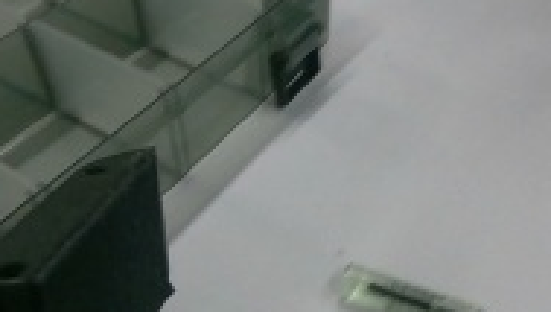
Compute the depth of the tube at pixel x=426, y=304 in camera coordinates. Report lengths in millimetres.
180 mm
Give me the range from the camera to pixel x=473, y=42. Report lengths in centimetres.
27.3 cm
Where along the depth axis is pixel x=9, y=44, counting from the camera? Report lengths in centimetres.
21.9 cm
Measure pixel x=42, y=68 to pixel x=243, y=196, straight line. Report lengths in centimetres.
8.5 cm
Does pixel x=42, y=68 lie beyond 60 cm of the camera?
no
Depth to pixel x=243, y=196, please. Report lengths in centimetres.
21.6 cm
